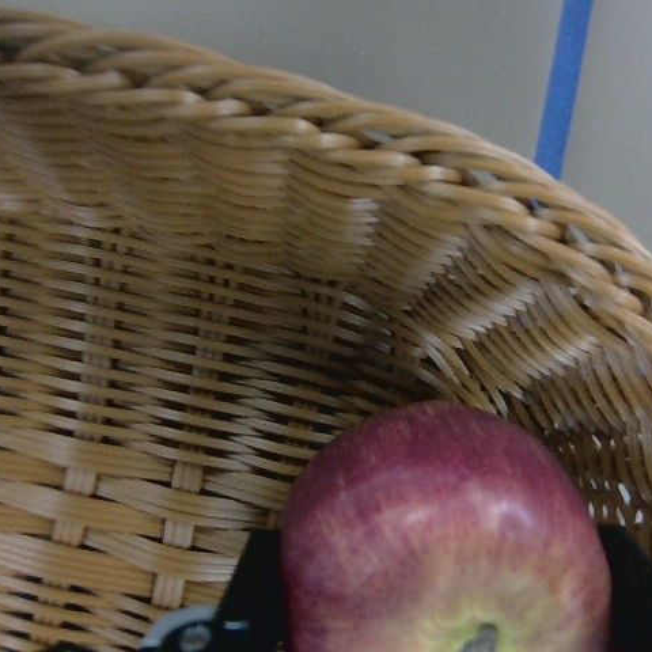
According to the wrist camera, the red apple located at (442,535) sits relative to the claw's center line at 21mm up.
